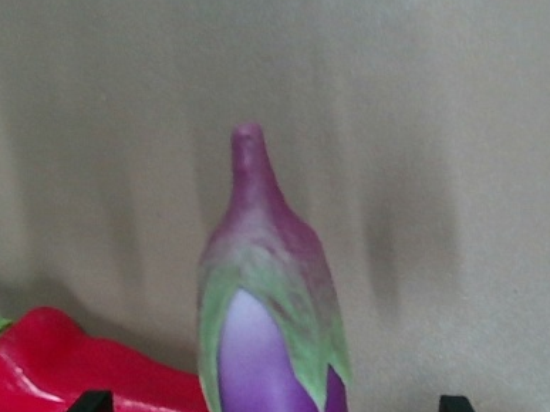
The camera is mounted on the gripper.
(1) what depth is pixel x=527, y=9 at
[inches]
Solution: 7.2 inches
(2) How far does pixel x=400, y=210 lie from the point of view of this shot, in inches?
Solution: 7.6 inches
(3) Depth estimate for pixel x=526, y=58, please. [inches]
Solution: 7.2 inches
(4) What's the depth of pixel x=78, y=185 in this frame, in inches?
Solution: 8.3 inches
(5) how far away is pixel x=165, y=279 from the camera in this shot
[inches]
Solution: 8.2 inches
(6) How far into the scene is pixel x=378, y=333, counting from the camera, in inches?
Solution: 7.8 inches
(7) Work out how far pixel x=526, y=58 is from pixel x=58, y=132. [inches]
Solution: 6.7 inches
(8) Please compute the straight-line distance between pixel x=165, y=279 and pixel x=400, y=210. [inches]
Solution: 3.6 inches
